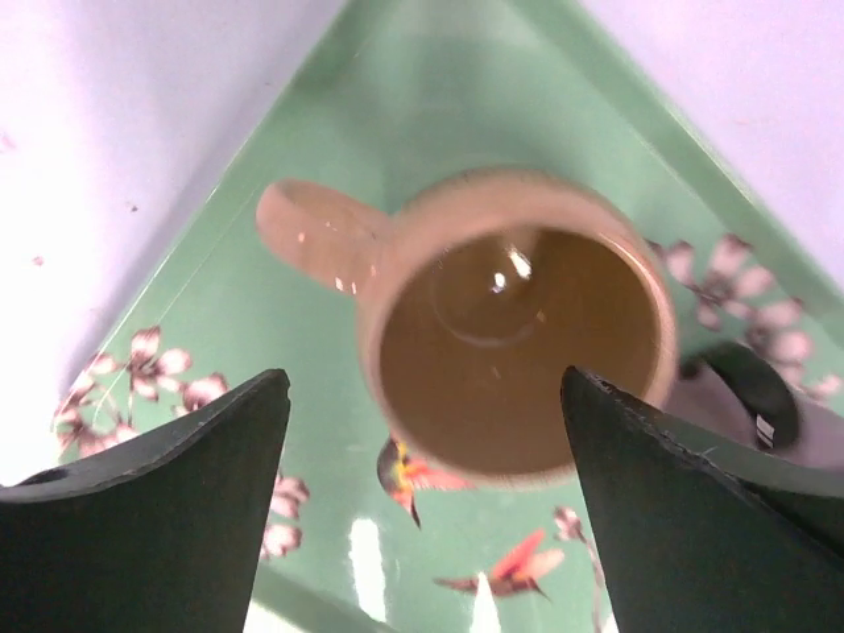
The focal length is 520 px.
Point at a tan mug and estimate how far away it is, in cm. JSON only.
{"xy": [508, 277], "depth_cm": 22.4}
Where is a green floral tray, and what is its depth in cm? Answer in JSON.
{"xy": [420, 91], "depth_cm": 20.2}
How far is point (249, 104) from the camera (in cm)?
20.5
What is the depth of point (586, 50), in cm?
19.5
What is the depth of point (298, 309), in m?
0.232
